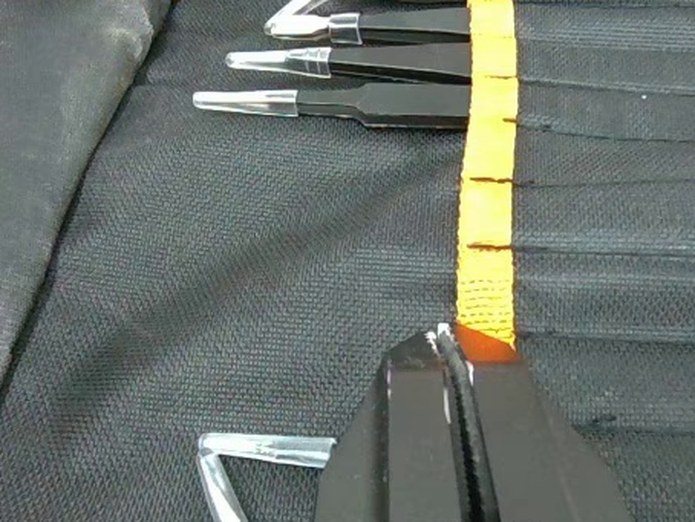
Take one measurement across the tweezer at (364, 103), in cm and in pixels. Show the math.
True span ~ 6.2 cm
Opposite edges: (193, 98), (468, 107)
Span in pixels = sqrt((468 - 193)**2 + (107 - 98)**2) = 275 px
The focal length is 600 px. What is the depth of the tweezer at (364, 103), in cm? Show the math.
Distance from the camera = focal length * true span / span in pixels = 600 * 6.2 / 275 = 13.5 cm
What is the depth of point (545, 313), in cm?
10.5
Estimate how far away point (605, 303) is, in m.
0.10
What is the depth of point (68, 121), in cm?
13.9
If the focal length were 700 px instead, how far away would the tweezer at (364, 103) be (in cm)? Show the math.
Distance from the camera = focal length * true span / span in pixels = 700 * 6.2 / 275 = 15.8 cm
